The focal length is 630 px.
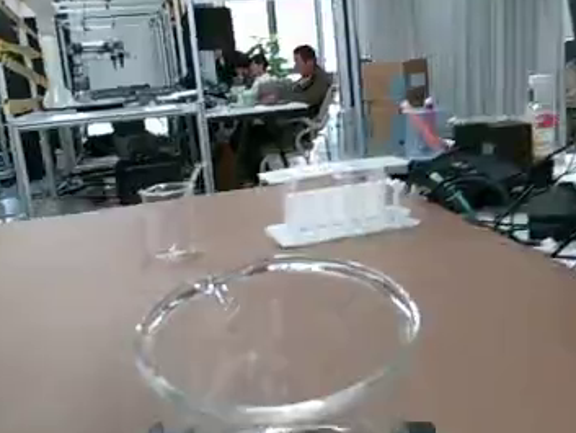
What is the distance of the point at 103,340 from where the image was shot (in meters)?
0.656

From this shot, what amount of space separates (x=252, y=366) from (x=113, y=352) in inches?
19.36

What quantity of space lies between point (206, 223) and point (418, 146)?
48.2cm

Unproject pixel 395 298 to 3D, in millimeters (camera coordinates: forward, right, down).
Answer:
(157, 27, 20)

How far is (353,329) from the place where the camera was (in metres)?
0.166

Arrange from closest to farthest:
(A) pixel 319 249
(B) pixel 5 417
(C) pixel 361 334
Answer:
1. (C) pixel 361 334
2. (B) pixel 5 417
3. (A) pixel 319 249

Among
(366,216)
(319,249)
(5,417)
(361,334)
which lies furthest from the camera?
(366,216)

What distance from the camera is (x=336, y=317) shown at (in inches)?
6.63

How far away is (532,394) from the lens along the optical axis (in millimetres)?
468

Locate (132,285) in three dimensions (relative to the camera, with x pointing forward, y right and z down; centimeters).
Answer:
(82.4, -19.7, 8.8)

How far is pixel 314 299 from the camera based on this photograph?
6.70 inches

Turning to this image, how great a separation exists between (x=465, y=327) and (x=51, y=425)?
1.214ft

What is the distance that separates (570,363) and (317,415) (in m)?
0.447

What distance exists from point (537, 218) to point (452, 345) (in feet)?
1.294

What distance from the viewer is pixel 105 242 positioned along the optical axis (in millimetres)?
1050

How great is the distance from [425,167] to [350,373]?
105.4 centimetres

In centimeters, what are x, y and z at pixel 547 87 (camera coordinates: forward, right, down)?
(136.6, 57.7, -28.7)

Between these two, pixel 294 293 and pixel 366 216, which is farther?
pixel 366 216

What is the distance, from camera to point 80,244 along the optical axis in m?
1.066

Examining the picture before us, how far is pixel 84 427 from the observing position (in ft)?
1.625

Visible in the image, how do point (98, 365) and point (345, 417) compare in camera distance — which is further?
point (98, 365)

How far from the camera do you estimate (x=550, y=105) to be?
1.372m
